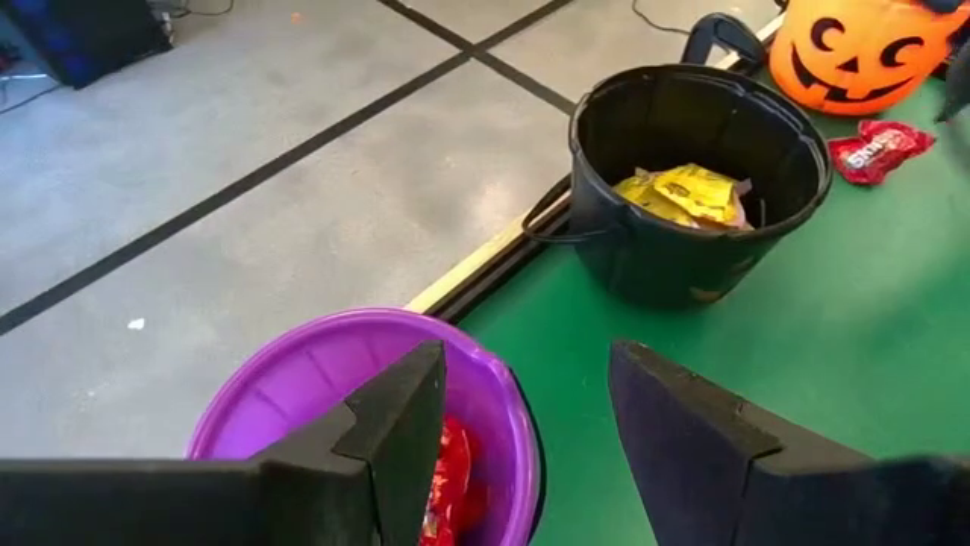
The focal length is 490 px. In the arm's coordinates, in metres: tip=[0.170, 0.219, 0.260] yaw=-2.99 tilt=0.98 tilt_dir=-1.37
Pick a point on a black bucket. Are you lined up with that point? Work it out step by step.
Black bucket: at (669, 116)
Going straight down, the gripper lands at: (534, 496)
Error right in the image ≈ 0.132 m
Error up in the image ≈ 0.305 m
Image right, in the arm's axes = (cos(yaw), sin(yaw)) = (cos(-2.99), sin(-2.99)) = (-0.989, -0.151)
Image up, in the arm's axes = (-sin(yaw), cos(yaw)) = (0.151, -0.989)
Move = error right · image right + error up · image up = 0.132 · (-0.989, -0.151) + 0.305 · (0.151, -0.989) = (-0.084, -0.322) m
Target = tip + move = (0.170, 0.219) + (-0.084, -0.322) = (0.086, -0.103) m
Distance to move = √((-0.084)² + (-0.322)²) = 0.333 m
Lined up (within 0.02 m)? 0.333 ≥ 0.02, so no
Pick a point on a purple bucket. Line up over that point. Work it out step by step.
Purple bucket: at (328, 355)
Going straight down, the gripper lands at: (534, 496)
Error right in the image ≈ -0.113 m
Error up in the image ≈ 0.080 m
Image right, in the arm's axes = (cos(yaw), sin(yaw)) = (cos(-2.99), sin(-2.99)) = (-0.989, -0.151)
Image up, in the arm's axes = (-sin(yaw), cos(yaw)) = (0.151, -0.989)
Move = error right · image right + error up · image up = -0.113 · (-0.989, -0.151) + 0.080 · (0.151, -0.989) = (0.124, -0.062) m
Target = tip + move = (0.170, 0.219) + (0.124, -0.062) = (0.294, 0.157) m
Distance to move = √(0.124² + (-0.062)²) = 0.139 m
Lined up before the move (within 0.02 m)? 0.139 ≥ 0.02, so no
